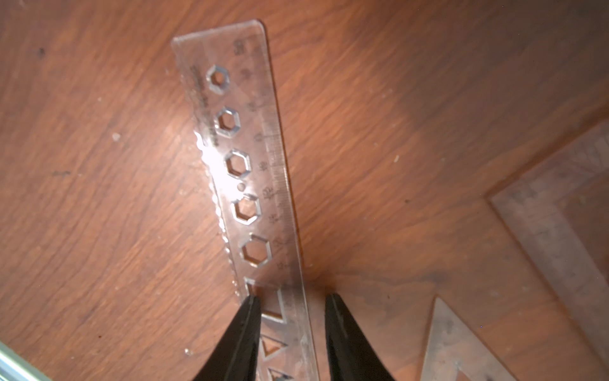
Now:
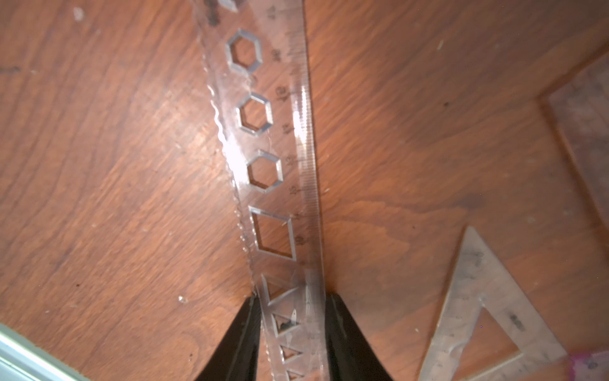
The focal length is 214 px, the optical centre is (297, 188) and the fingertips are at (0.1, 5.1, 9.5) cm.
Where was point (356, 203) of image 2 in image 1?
[337, 276]
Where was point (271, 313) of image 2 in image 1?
[267, 367]
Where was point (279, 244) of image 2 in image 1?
[271, 308]
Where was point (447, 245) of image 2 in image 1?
[420, 313]
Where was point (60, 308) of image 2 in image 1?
[84, 355]
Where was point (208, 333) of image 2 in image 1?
out of view
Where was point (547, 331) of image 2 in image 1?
out of view
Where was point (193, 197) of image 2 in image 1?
[199, 268]
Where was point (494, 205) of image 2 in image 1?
[459, 281]
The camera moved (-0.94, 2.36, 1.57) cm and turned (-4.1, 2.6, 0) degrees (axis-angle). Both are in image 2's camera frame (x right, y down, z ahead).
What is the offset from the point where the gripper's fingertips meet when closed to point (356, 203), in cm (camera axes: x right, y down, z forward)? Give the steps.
In image 1: (337, 276)
Lens distortion: small, but non-square pixels can throw off triangulation
Depth ≈ 8.0 cm
Right of the camera = (x − centre x) × depth ÷ focal length = (356 − 297) × 8.0 ÷ 214 = 2.2 cm
Down from the camera = (y − centre y) × depth ÷ focal length = (203 − 188) × 8.0 ÷ 214 = 0.6 cm
Offset = (right, down, depth) − fingertips = (2.2, 0.6, 8.0) − (0.1, 5.1, 9.5) = (2.1, -4.5, -1.5) cm
Between the fingers? no
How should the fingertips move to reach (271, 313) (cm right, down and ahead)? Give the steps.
In image 1: (267, 367)
Lens distortion: small, but non-square pixels can throw off triangulation
Depth ≈ 9.7 cm
Right of the camera ≈ -1.1 cm
Down from the camera ≈ 5.3 cm
Offset = (right, down, depth) − fingertips = (-1.1, 5.3, 9.7) − (0.1, 5.1, 9.5) = (-1.2, 0.2, 0.2) cm
Between the fingers? yes
